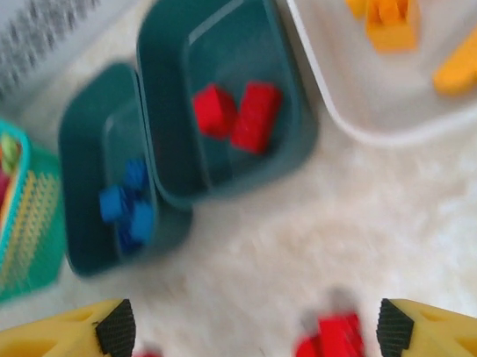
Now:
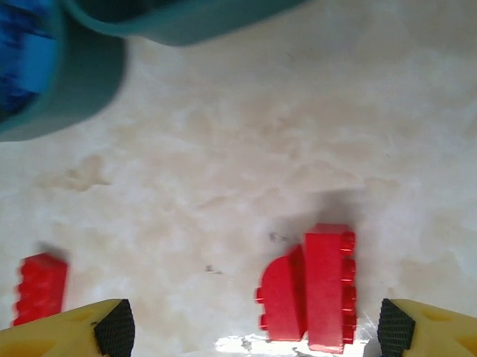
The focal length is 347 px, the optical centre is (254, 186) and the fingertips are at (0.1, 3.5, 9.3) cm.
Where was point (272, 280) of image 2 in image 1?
out of view
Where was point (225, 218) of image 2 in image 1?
[270, 312]
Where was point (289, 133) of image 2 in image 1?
[306, 248]
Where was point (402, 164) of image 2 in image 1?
[382, 263]
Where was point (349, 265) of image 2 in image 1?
[356, 343]
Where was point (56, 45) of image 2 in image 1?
[153, 209]
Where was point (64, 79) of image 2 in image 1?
[160, 232]
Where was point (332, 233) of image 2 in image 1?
[342, 319]
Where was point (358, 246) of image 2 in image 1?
[361, 325]
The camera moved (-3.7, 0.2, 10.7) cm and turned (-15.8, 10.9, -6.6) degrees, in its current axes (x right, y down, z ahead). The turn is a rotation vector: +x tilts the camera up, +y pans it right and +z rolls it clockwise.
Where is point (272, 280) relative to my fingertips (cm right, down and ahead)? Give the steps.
Same point in image 1: out of view, so can't triangulate
Depth: about 18.9 cm
Right of the camera = (x - centre x) * depth / focal length = (272 - 254) * 18.9 / 347 = 1.0 cm
Down from the camera = (y - centre y) * depth / focal length = (280 - 186) * 18.9 / 347 = 5.1 cm
From the fingertips = (right, down, depth) - fingertips = (1.0, 5.1, 18.9) - (0.1, 3.5, 9.3) = (0.9, 1.6, 9.6) cm
If I closed now, would that point be between the fingertips? no
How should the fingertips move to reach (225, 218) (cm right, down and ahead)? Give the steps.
Same point in image 1: (270, 312)
Lens distortion: small
Without the rotation = (270, 312) rotated by (15.8, -10.9, 6.6) degrees = (196, 209)
Disparity in x = 196 - 225 = -29 px
Pixels from centre = 196 - 254 = -58 px
Depth = (focal length * move right - pixels from centre * move ahead) / disparity = (347 * (-3.7) - (-58) * 10.7) / (-29) = (-1283.9 - (-620.6)) / (-29) = -663.3 / (-29) = 22.9 cm
Right of the camera = (x - centre x) * depth / focal length = (225 - 254) * 22.9 / 347 = -1.9 cm
Down from the camera = (y - centre y) * depth / focal length = (218 - 186) * 22.9 / 347 = 2.1 cm
From the fingertips = (right, down, depth) - fingertips = (-1.9, 2.1, 22.9) - (0.1, 3.5, 9.3) = (-2.0, -1.4, 13.6) cm
If I closed now, would that point be between the fingertips? no
